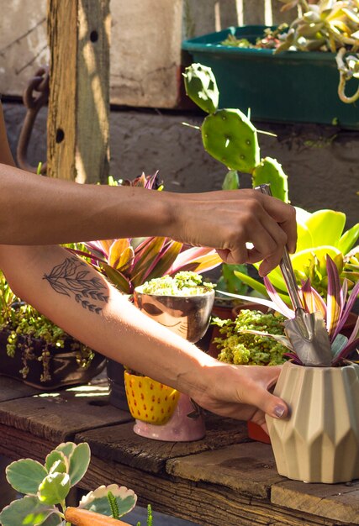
The small garden trowel seen at (x=303, y=322) and the plant with variegated leaves seen at (x=146, y=255): distance?
A: 0.7 feet
B: 1.5 feet
C: 2.9 feet

B

Let me check the distance from point (x=236, y=82) to point (x=271, y=386).
A: 6.3 feet
B: 10.5 feet
C: 2.2 feet
D: 3.7 feet

D

Judging by depth only, is the small garden trowel nearer to the viewer than point (x=236, y=82)?
A: Yes
B: No

A

Please tell me the depth of the plant with variegated leaves seen at (x=146, y=255) as seen from the camera.
A: 3.4 feet
B: 14.3 feet
C: 29.1 feet
D: 7.0 feet

D

